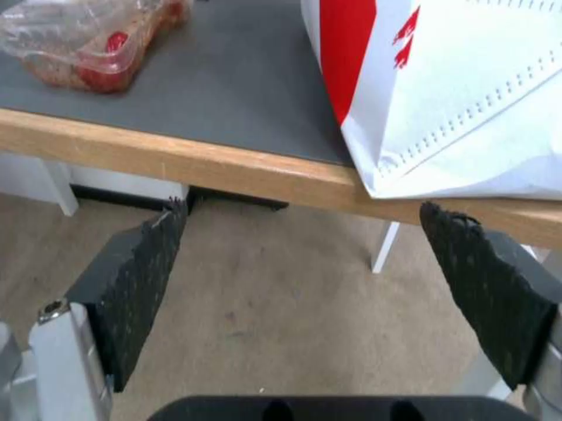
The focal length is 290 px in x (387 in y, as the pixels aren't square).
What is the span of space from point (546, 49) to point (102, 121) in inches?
11.57

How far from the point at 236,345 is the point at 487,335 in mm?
894

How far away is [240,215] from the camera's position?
3.994 ft

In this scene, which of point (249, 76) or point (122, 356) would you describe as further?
point (249, 76)

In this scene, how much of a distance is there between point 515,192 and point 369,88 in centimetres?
11.8

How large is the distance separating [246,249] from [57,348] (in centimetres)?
106.4

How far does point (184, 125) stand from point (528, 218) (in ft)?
0.87

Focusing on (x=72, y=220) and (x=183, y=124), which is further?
(x=72, y=220)

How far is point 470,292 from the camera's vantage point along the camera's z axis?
3.73 inches

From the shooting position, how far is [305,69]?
0.32 meters

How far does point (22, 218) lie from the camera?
3.804 ft

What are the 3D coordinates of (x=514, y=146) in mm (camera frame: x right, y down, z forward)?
(144, -30, 173)

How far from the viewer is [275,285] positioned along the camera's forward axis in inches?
41.28

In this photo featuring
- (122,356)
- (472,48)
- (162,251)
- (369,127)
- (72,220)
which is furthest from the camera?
(72,220)

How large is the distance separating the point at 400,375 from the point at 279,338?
15.80 inches

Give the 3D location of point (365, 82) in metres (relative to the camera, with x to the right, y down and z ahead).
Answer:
(0.052, -0.060, 0.176)

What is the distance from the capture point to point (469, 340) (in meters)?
1.02

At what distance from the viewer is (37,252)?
3.555 feet

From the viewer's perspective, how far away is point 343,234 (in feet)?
4.06

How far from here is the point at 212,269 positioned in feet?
3.46

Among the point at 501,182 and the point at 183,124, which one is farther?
the point at 183,124

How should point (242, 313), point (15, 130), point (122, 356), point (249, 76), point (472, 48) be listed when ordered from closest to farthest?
point (122, 356), point (472, 48), point (15, 130), point (249, 76), point (242, 313)

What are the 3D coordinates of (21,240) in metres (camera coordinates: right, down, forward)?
(-1.013, 0.085, 1.105)
